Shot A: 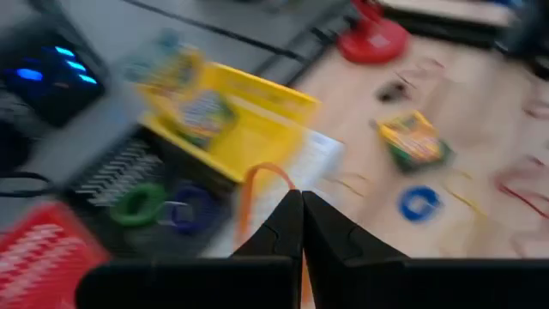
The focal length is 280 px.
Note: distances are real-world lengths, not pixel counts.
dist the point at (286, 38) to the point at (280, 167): 2.27 m
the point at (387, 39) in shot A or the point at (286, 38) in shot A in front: the point at (387, 39) in shot A
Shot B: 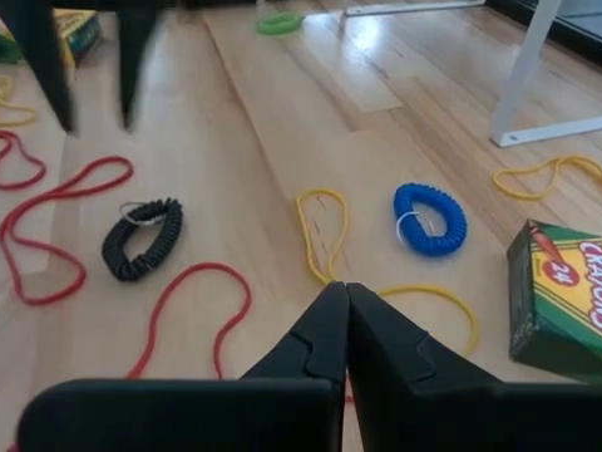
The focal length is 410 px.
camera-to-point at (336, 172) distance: 0.28 m
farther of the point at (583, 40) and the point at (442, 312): the point at (583, 40)
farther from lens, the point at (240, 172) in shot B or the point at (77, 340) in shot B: the point at (240, 172) in shot B
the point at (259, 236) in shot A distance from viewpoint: 0.07 m
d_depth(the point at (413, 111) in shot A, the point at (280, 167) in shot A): 0.20 m
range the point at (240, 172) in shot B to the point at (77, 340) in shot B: 0.14 m
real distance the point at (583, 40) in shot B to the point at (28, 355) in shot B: 0.57 m
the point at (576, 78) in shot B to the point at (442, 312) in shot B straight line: 0.35 m
